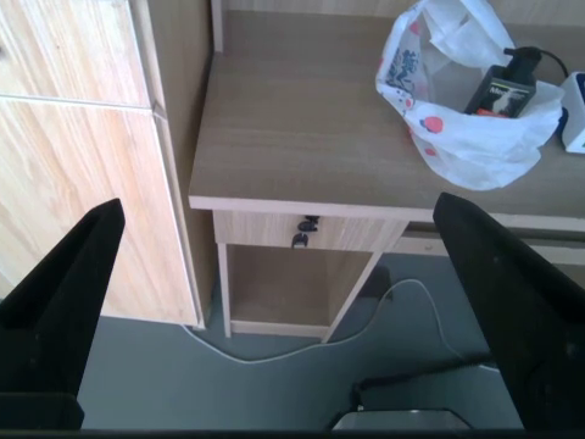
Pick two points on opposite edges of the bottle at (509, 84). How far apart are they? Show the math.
True span ≈ 6.7 cm
Endpoints: (487, 72), (530, 97)
Span in the image = √((530 - 487)² + (97 - 72)²) = 50 px
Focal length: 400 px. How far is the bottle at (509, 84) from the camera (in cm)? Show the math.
Distance = focal length · true span / span in the image = 400 · 6.7 / 50 = 53.6 cm
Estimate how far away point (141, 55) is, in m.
0.421
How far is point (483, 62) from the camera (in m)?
0.647
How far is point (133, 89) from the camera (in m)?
0.457
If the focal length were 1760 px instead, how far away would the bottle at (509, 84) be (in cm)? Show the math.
Distance = focal length · true span / span in the image = 1760 · 6.7 / 50 = 235.8 cm
